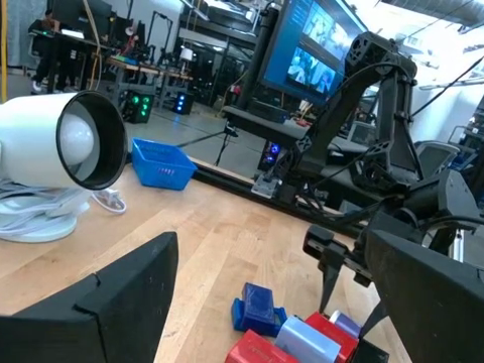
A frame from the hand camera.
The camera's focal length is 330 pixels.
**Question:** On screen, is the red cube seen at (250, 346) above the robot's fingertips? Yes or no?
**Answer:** No

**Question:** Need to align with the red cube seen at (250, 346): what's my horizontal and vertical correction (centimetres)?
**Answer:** 0.1 cm to the left, 18.3 cm down

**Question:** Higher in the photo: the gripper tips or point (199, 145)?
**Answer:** Point (199, 145)

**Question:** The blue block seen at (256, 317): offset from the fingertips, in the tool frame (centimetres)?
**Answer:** 0.6 cm to the right, 18.7 cm down, 17.3 cm forward

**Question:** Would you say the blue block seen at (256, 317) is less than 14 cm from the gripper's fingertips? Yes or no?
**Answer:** No

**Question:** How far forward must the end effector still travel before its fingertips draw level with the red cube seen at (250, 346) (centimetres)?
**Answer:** Roughly 13.2 cm

